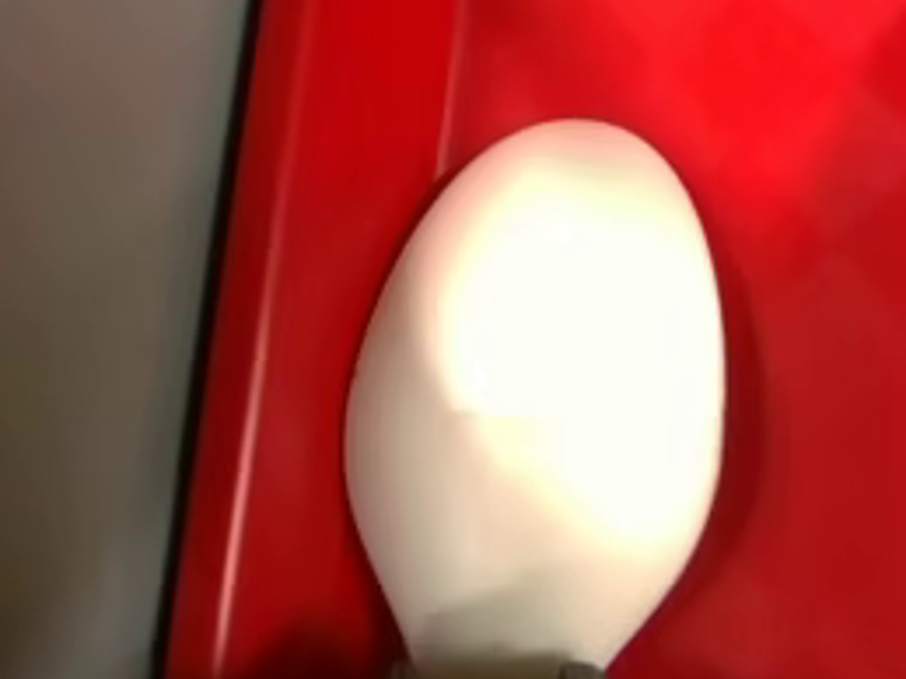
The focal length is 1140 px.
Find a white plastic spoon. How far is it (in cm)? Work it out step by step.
Pixel: (536, 411)
Endpoints: (362, 535), (697, 535)
Apparent span = 697 − 362 = 335 px
Physical span ≈ 2.9 cm
Depth = focal length × physical span ÷ apparent span = 1140 × 2.9 ÷ 335 = 9.9 cm
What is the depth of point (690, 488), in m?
0.096
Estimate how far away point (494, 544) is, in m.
0.094
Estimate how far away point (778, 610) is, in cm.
10.0
